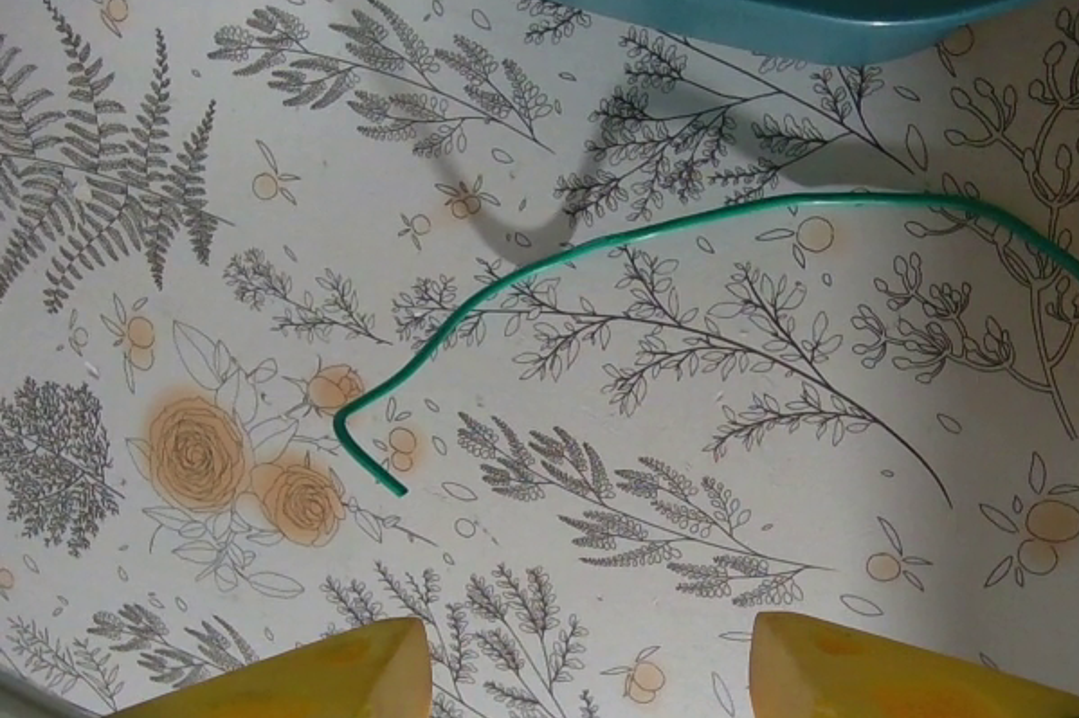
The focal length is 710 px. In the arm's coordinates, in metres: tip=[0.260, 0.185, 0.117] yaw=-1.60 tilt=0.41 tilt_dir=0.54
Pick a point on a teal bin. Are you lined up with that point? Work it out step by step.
Teal bin: pixel (818, 6)
Going straight down, the gripper lands at: (670, 476)
Offset right in the picture ≈ 0.031 m
Offset up in the picture ≈ 0.094 m
Picture right, in the arm's axes = (cos(yaw), sin(yaw)) = (cos(-1.60), sin(-1.60)) = (-0.029, -1.000)
Picture up, in the arm's axes = (-sin(yaw), cos(yaw)) = (1.000, -0.029)
Move = offset right × picture right + offset up × picture up = 0.031 × (-0.029, -1.000) + 0.094 × (1.000, -0.029) = (0.093, -0.034) m
Goal = tip + move = (0.260, 0.185) + (0.093, -0.034) = (0.353, 0.151) m
Length of the move = √(0.093² + (-0.034)²) = 0.099 m
Lined up (within 0.02 m)? 0.099 ≥ 0.02, so no
